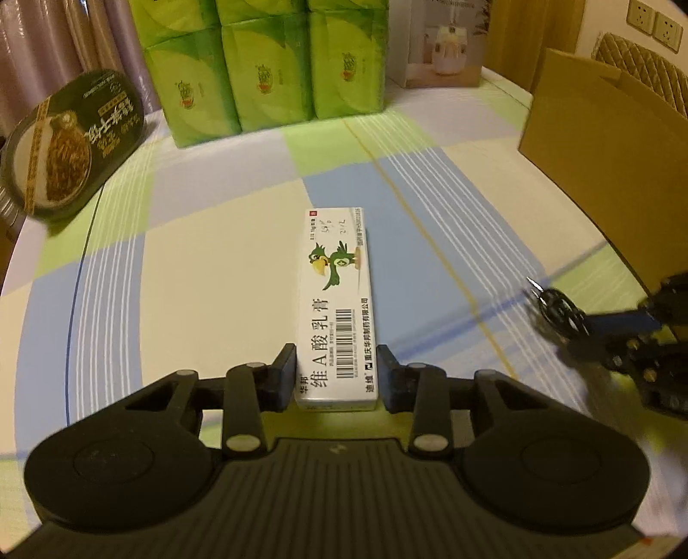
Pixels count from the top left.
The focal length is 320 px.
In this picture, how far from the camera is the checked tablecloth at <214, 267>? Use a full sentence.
Seen from the camera, the checked tablecloth at <214, 267> lies at a depth of 0.216 meters.

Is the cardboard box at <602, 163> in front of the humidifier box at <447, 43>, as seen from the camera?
Yes.

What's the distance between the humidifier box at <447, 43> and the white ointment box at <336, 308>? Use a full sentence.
The distance separating the humidifier box at <447, 43> and the white ointment box at <336, 308> is roughly 0.400 meters.

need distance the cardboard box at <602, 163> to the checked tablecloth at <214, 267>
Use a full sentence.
The vector from the cardboard box at <602, 163> to the checked tablecloth at <214, 267> has a length of 0.337 meters.

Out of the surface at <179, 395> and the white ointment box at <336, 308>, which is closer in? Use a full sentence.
Out of the surface at <179, 395> and the white ointment box at <336, 308>, closest to the camera is the surface at <179, 395>.

